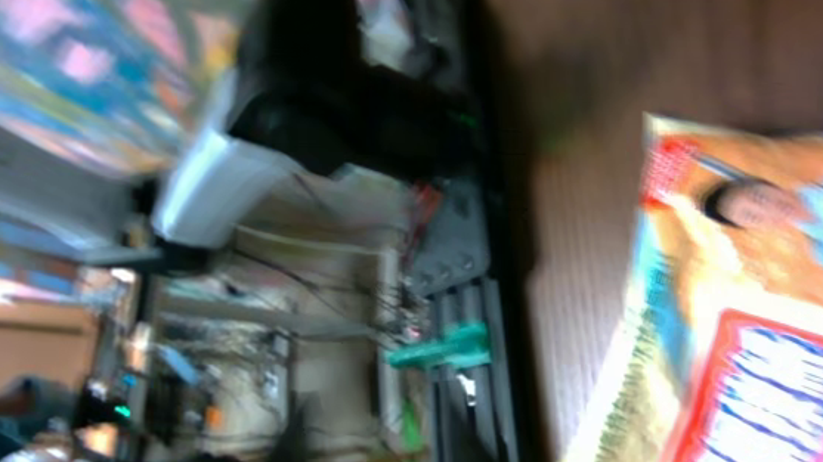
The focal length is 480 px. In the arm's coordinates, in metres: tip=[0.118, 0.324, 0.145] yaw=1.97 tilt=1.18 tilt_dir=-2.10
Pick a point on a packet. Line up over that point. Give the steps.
Packet: at (707, 442)
Where the gripper would land: (715, 441)
Gap right in the picture ≈ -0.003 m
Gap up in the picture ≈ 0.000 m
Picture right, in the arm's axes = (cos(yaw), sin(yaw)) = (cos(1.97), sin(1.97)) = (-0.389, 0.921)
Picture up, in the arm's axes = (-sin(yaw), cos(yaw)) = (-0.921, -0.389)
Move = gap right · picture right + gap up · picture up = -0.003 · (-0.389, 0.921) + 0.000 · (-0.921, -0.389) = (0.001, -0.003) m
New position = tip + move = (0.118, 0.324) + (0.001, -0.003) = (0.119, 0.321) m
Distance to move = √(0.001² + (-0.003)²) = 0.003 m
Lined up before the move (within 0.02 m)? 0.003 < 0.02, so yes
